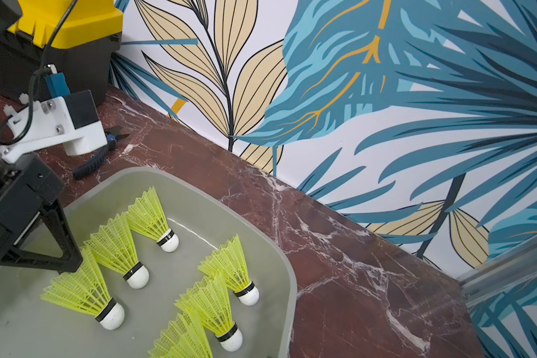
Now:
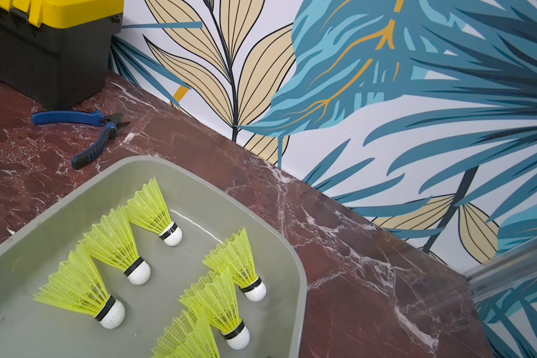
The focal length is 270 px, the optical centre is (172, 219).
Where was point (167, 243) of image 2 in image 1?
[164, 249]
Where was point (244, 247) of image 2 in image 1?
[237, 253]
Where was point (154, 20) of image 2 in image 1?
[152, 37]
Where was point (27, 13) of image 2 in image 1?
[31, 35]
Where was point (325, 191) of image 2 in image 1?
[319, 198]
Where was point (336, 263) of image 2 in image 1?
[329, 268]
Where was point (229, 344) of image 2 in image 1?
[222, 346]
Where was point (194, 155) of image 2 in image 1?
[191, 165]
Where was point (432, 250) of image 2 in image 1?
[425, 255]
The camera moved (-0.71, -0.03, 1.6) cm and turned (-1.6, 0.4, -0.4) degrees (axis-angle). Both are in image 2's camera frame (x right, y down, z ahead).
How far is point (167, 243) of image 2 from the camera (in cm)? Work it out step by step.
In image 1: (164, 249)
Lens distortion: small
With the camera's turn undone = (164, 249) rotated by (1.6, -0.4, 0.4) degrees = (162, 241)
Parallax in x = 162 − 167 = -5 px, too small to triangulate
Depth by eye ≈ 34.0 cm
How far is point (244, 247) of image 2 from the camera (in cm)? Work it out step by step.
In image 1: (237, 253)
Lens distortion: small
With the camera's turn undone = (237, 253) rotated by (1.6, -0.4, 0.4) degrees = (235, 246)
Parallax in x = 235 − 244 = -9 px, too small to triangulate
Depth by eye ≈ 31.7 cm
